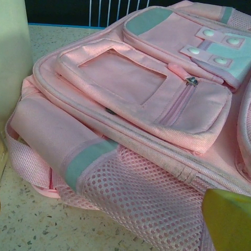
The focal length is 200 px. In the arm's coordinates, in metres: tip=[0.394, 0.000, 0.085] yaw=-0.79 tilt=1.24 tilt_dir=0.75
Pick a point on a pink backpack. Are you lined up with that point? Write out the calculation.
Pink backpack: at (148, 105)
Where the gripper would land if lowered straight down: (91, 242)
Gap right in the picture ≈ 0.046 m
Gap up in the picture ≈ 0.096 m
Picture right, in the arm's axes = (cos(yaw), sin(yaw)) = (cos(-0.79), sin(-0.79)) = (0.704, -0.710)
Picture up, in the arm's axes = (-sin(yaw), cos(yaw)) = (0.710, 0.704)
Move = gap right × picture right + gap up × picture up = 0.046 × (0.704, -0.710) + 0.096 × (0.710, 0.704) = (0.101, 0.035) m
Target = tip + move = (0.394, 0.000) + (0.101, 0.035) = (0.495, 0.035) m
Length of the move = √(0.101² + 0.035²) = 0.107 m
Lined up (within 0.02 m)? 0.107 ≥ 0.02, so no
